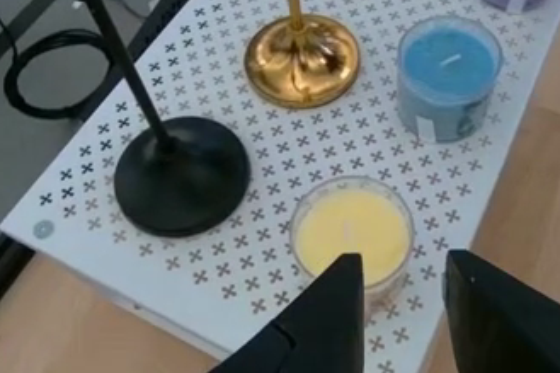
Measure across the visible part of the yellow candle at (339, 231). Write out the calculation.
Physical size ≈ 4.6 cm
Edge pixels: (299, 223), (409, 246)
Size in pixels = sqrt((409 - 299)^2 + (246 - 223)^2) = 112 px
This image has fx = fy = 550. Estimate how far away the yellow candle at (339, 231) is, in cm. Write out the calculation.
Distance = focal length * physical size / size in pixels = 550 * 4.6 / 112 = 22.6 cm
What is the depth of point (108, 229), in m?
0.273
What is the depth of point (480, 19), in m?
0.335
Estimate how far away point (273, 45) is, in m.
0.314
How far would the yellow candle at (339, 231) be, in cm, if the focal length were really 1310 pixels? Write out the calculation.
Distance = focal length * physical size / size in pixels = 1310 * 4.6 / 112 = 53.8 cm
